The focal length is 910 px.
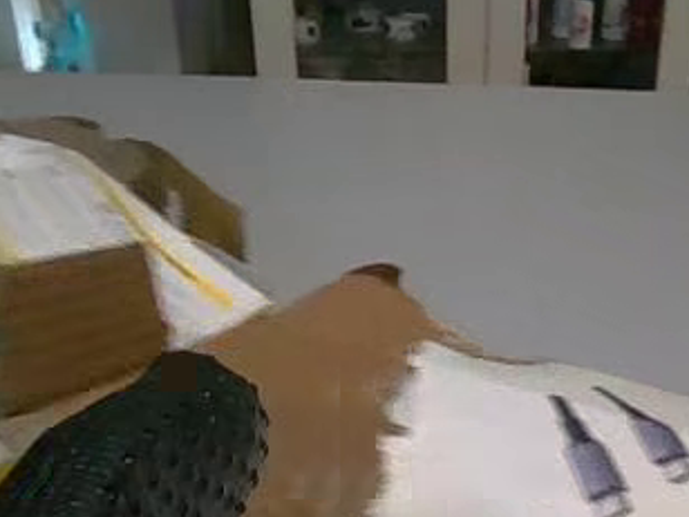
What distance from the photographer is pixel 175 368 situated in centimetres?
9.5

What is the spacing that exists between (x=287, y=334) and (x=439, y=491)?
9.9 centimetres

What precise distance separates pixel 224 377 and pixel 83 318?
10.3 centimetres

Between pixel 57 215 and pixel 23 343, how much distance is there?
7.1 centimetres

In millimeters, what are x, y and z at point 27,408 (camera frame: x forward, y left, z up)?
(182, 60, -29)

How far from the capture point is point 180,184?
12.26 inches

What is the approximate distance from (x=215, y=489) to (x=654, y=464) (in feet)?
0.30

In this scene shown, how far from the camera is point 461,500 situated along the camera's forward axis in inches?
5.90

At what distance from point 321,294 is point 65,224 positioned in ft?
0.23

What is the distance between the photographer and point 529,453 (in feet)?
0.51

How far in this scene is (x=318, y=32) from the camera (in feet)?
4.52

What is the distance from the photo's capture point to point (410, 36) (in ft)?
4.51

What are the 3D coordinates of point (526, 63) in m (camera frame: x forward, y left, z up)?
(1.389, -0.282, 0.302)

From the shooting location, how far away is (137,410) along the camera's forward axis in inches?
3.32

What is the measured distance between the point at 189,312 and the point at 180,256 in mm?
25

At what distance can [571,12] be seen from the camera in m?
1.39

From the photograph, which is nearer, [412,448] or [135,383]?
[135,383]

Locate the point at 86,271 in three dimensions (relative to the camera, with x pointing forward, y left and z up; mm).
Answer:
(191, 51, -3)

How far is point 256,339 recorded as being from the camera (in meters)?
0.24

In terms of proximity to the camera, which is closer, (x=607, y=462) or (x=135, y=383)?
(x=135, y=383)
